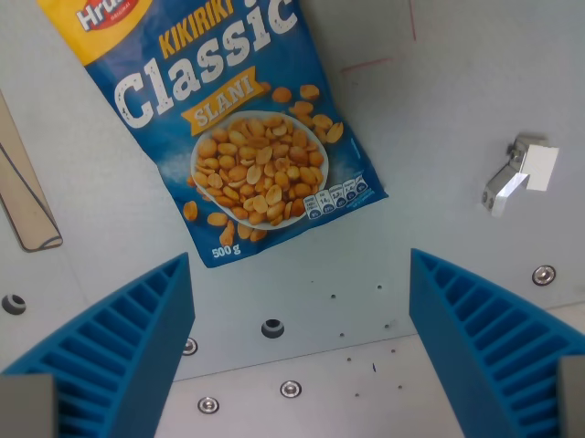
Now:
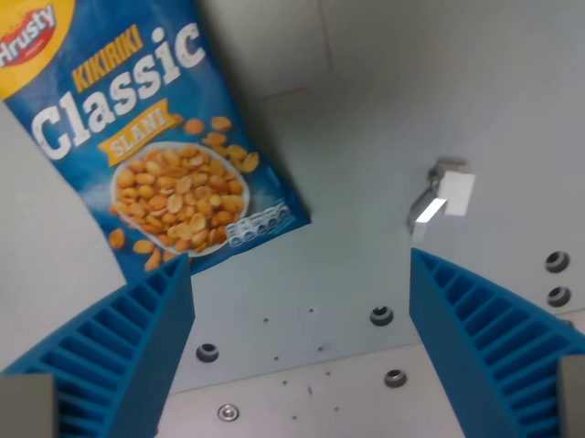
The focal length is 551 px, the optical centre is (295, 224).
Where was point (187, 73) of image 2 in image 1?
[278, 39]
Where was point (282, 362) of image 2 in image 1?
[348, 339]
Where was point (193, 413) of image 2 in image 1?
[255, 389]
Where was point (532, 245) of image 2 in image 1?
out of view
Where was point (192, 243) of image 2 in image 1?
[267, 216]
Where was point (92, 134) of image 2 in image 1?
[176, 102]
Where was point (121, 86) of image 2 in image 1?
[208, 52]
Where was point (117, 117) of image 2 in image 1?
[203, 85]
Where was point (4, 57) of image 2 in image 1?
[89, 20]
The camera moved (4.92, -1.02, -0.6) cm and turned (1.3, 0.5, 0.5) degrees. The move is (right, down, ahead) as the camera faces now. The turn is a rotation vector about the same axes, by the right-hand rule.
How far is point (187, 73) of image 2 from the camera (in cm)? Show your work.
In image 1: (278, 39)
Lens distortion: small
Without the rotation = (278, 39) rotated by (-1.3, -0.5, -0.5) degrees = (272, 53)
Shift in x = 272 - 187 = 85 px
Pixels from centre = 272 - 295 = -23 px
Depth = (focal length * move right - pixels from centre * move ahead) / shift = (551 * 4.92 - (-23) * (-0.6)) / 85 = (2710.92 - 13.8) / 85 = 2697.12 / 85 = 31.7 cm
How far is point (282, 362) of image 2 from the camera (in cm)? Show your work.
In image 1: (348, 339)
Lens distortion: small
Without the rotation = (348, 339) rotated by (-1.3, -0.5, -0.5) degrees = (344, 352)
Shift in x = 344 - 282 = 62 px
Pixels from centre = 344 - 295 = 49 px
Depth = (focal length * move right - pixels from centre * move ahead) / shift = (551 * 4.92 - 49 * (-0.6)) / 62 = (2710.92 - (-29.4)) / 62 = 2740.32 / 62 = 44.2 cm
